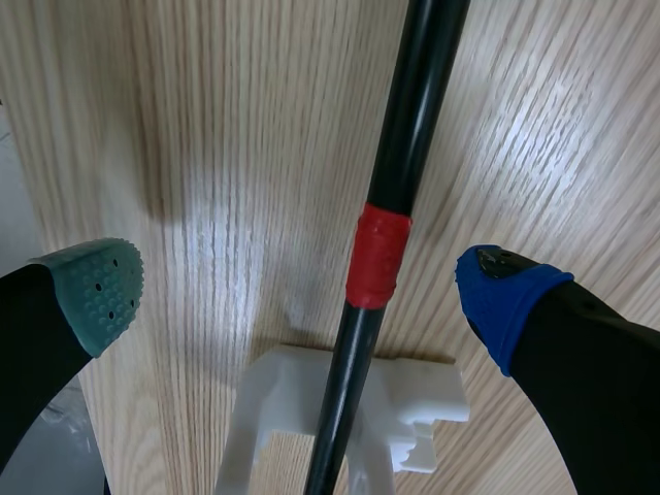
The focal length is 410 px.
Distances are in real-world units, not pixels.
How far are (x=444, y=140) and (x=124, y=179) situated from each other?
92mm

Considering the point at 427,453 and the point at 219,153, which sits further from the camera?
the point at 427,453

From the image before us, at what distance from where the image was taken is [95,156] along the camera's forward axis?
113 mm

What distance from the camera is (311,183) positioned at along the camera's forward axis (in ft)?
0.38

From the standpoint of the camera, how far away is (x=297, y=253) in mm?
131

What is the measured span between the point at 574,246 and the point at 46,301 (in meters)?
0.14

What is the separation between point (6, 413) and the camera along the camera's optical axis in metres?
0.08

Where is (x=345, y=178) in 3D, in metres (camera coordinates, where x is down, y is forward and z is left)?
(-0.019, 0.115, -0.003)

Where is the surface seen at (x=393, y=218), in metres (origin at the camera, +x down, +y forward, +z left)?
(-0.006, 0.092, -0.013)

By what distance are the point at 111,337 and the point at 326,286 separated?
66 mm

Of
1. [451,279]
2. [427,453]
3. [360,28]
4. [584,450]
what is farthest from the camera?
[427,453]

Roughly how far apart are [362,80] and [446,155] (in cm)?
3.0

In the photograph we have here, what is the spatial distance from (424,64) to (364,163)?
3.8 cm

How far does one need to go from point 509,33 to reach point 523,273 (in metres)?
0.06

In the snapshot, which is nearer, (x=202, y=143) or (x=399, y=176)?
(x=399, y=176)

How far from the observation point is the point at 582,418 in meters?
0.07

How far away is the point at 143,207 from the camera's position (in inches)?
4.84

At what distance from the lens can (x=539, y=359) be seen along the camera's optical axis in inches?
3.26

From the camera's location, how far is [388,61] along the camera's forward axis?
3.81 inches

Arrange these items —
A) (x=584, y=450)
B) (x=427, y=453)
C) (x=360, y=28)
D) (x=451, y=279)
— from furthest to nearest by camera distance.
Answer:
(x=427, y=453) > (x=451, y=279) > (x=360, y=28) > (x=584, y=450)

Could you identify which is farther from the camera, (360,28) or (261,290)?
(261,290)

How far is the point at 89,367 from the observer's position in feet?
0.55

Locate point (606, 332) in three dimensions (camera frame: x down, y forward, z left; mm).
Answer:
(14, 65, -44)
